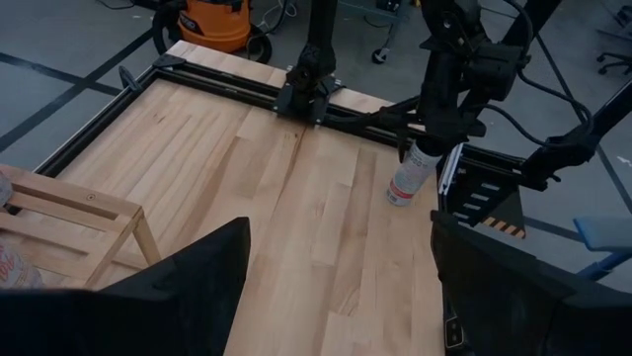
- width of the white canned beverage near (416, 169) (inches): 2.2
